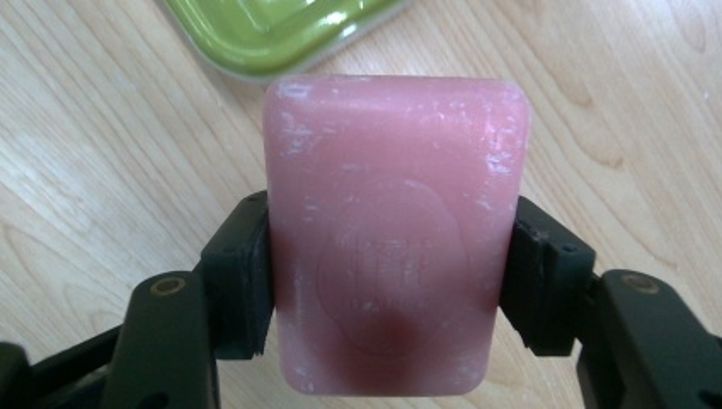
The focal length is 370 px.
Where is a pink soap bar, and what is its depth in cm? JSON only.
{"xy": [397, 149], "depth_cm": 6.1}
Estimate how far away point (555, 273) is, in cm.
6.7
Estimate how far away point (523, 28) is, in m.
0.15
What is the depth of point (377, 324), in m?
0.08
